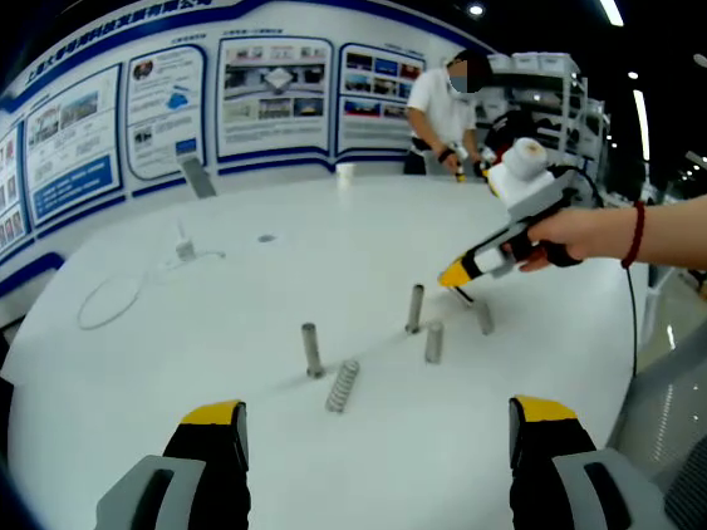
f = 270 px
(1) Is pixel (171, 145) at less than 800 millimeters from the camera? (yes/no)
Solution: no
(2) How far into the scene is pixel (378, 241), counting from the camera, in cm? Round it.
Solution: It's 51 centimeters away.
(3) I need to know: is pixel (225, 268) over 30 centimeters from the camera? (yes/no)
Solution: yes
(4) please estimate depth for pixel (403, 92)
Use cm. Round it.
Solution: 224 centimeters or so.
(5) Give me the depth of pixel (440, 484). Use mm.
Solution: I'd say 134 millimeters.
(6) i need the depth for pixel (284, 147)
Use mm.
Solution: About 2033 millimeters.
